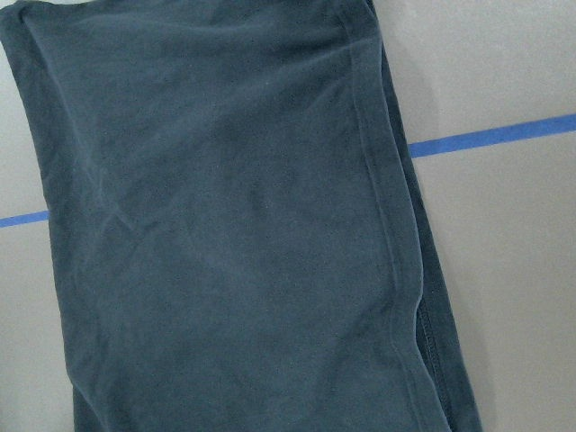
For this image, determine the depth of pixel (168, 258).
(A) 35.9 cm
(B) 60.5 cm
A

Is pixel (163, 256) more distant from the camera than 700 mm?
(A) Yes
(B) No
B

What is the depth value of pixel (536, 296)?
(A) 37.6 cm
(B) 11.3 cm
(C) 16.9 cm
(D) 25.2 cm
D

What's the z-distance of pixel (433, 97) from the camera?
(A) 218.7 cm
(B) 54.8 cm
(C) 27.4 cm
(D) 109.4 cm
C

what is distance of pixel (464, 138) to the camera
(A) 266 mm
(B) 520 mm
A

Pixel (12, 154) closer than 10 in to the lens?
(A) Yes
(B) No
B

